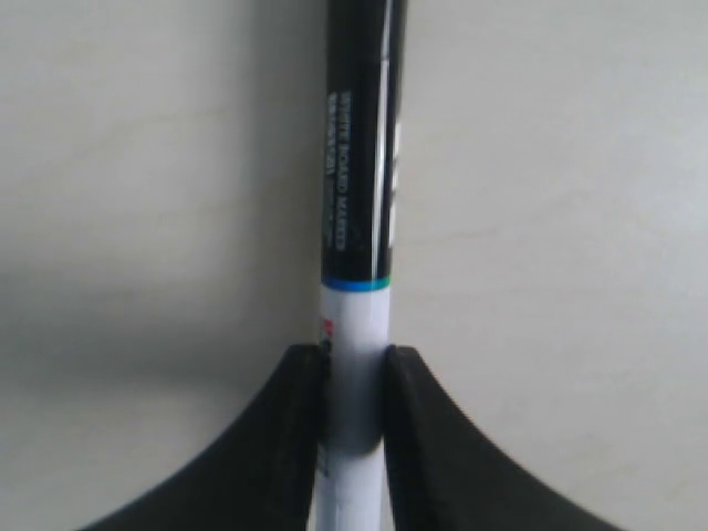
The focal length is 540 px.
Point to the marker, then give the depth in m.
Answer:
[360, 221], 0.103 m

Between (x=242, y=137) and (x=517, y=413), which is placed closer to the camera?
(x=242, y=137)

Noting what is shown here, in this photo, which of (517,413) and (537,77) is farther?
(517,413)

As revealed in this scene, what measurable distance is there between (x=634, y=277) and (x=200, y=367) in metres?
0.107

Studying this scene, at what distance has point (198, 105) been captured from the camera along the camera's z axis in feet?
0.371

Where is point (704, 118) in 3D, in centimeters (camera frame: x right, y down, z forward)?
(7.9, -2.7, 12.4)

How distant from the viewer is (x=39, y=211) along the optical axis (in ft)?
0.383

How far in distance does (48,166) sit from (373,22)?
7.3 centimetres

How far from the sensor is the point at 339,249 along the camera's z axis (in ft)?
0.345

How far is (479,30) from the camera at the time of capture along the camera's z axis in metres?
0.114

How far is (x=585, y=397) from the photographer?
0.142 m

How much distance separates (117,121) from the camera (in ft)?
0.370

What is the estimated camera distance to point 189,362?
13.0cm

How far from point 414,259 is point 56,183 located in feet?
0.259

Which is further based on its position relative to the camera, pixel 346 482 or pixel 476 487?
pixel 346 482

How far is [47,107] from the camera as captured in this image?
0.111 metres

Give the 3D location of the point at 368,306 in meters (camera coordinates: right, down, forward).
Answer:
(0.003, 0.013, 0.107)

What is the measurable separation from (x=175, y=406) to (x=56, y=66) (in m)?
0.080
